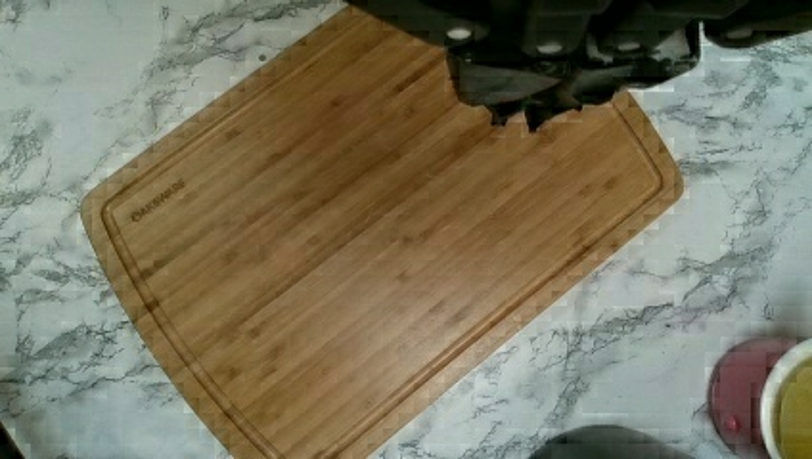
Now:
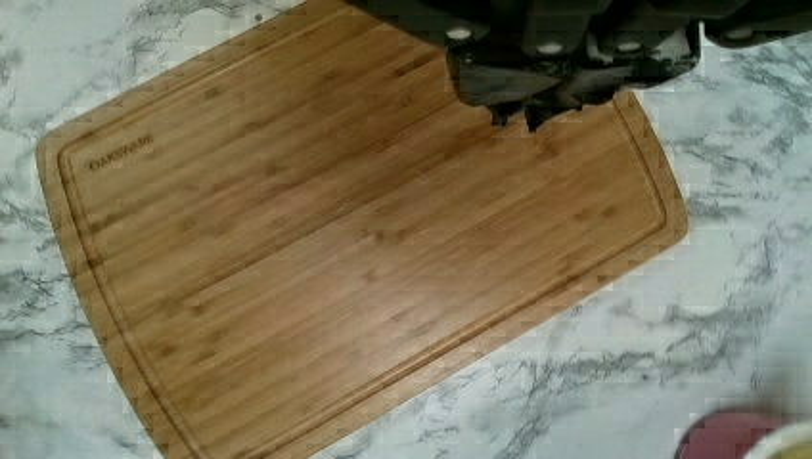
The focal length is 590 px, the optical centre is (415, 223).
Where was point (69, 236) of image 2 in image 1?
[124, 285]
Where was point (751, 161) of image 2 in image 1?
[732, 117]
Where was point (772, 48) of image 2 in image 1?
hidden
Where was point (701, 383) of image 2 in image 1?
[720, 322]
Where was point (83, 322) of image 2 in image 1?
[150, 362]
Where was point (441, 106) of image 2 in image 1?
[442, 112]
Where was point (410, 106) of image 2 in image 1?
[414, 116]
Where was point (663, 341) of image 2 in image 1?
[679, 290]
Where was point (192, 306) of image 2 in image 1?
[248, 330]
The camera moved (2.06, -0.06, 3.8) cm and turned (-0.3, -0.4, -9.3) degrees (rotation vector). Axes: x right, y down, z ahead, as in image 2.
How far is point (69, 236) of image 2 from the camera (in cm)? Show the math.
In image 1: (124, 285)
Lens distortion: small
Corrected for the turn = (124, 285) rotated by (0.3, 0.4, 9.3) degrees = (123, 234)
Shift in x = 123 - 69 = 54 px
Pixels from centre = 123 - 415 = -292 px
Depth = (focal length * move right - pixels from centre * move ahead) / shift = (590 * 2.06 - (-292) * 3.8) / 54 = (1215.4 - (-1109.6)) / 54 = 2325 / 54 = 43.1 cm
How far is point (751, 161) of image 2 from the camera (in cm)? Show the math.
In image 1: (732, 117)
Lens distortion: small
Corrected for the turn = (732, 117) rotated by (0.3, 0.4, 9.3) degrees = (751, 167)
Shift in y = 167 - 161 = 6 px, too small to triangulate
Depth: about 46.1 cm
